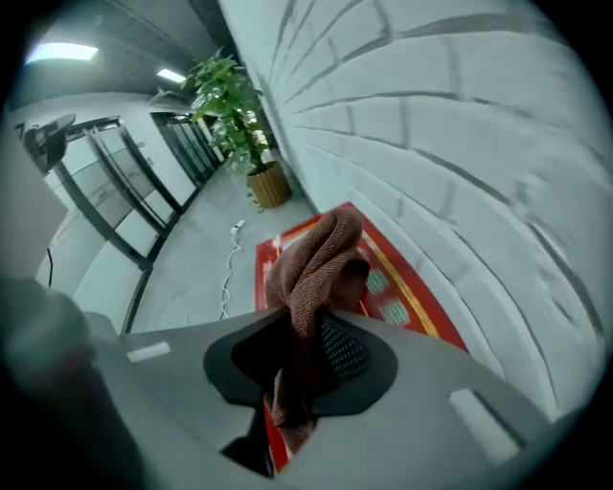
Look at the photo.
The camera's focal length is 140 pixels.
Does this frame include the cloth? True or false?

true

Which sits further from the lens, point x=346, y=330 or point x=365, y=201?

point x=365, y=201

i need the depth for point x=382, y=163
Give it in millimetres.

189 mm

